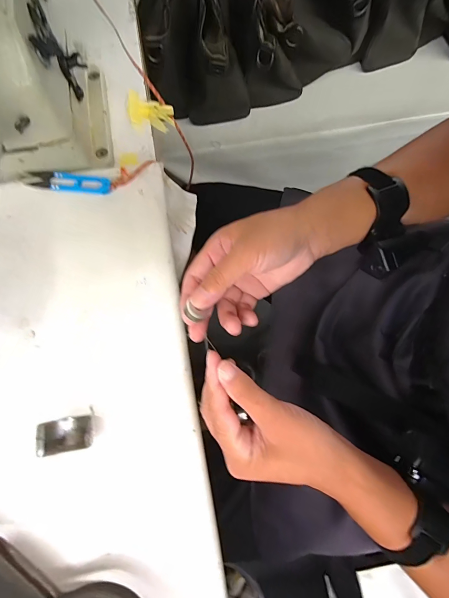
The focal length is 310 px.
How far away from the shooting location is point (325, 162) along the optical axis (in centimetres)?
72.1

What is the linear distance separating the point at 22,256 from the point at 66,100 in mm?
178

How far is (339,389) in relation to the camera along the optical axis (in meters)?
0.389

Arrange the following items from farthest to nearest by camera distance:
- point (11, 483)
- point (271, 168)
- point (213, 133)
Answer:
point (271, 168) > point (213, 133) > point (11, 483)

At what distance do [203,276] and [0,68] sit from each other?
0.237 m

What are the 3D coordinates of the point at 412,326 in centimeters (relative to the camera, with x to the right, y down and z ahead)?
(22.6, 3.3, 37.1)

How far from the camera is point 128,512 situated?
11.16 inches

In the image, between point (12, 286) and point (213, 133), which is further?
point (213, 133)

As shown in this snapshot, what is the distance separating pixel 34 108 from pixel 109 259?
151mm

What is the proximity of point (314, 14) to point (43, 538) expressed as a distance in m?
0.827

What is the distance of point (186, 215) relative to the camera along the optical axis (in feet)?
1.317

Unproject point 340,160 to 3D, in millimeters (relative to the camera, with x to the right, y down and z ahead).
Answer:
(271, -322, 718)

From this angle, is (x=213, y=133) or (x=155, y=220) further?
(x=213, y=133)

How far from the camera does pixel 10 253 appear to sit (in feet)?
1.104

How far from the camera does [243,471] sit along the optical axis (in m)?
0.245

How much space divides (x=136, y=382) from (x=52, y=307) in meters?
0.120

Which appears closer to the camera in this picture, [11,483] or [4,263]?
[11,483]

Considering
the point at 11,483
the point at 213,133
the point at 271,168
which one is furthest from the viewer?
the point at 271,168

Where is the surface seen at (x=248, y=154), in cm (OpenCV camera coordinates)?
(5.1, -30.8, 65.6)

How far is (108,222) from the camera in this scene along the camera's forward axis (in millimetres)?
339

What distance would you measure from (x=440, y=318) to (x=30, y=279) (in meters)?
0.470

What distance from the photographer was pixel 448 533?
0.253 meters

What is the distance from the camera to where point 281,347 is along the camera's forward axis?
50.2 cm
